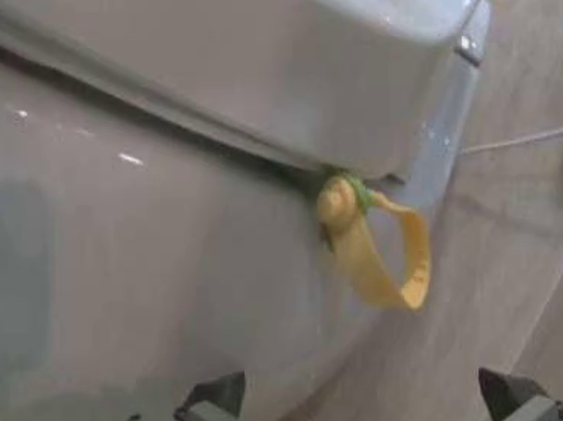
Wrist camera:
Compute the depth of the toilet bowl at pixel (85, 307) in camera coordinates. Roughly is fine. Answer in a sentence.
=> Its depth is about 17 centimetres.
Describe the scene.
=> A close, tilted view shows a glossy white toilet with its lid closed, standing by a greyish-brown tiled surface. A yellow strap with a bit of green at its base sticks out from the edge of the seat. Dark gripper tips show along the bottom of the photo.
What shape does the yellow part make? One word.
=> Loop
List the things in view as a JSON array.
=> ["toilet", "toilet lid", "yellow strap", "tiled surface", "gripper tips"]
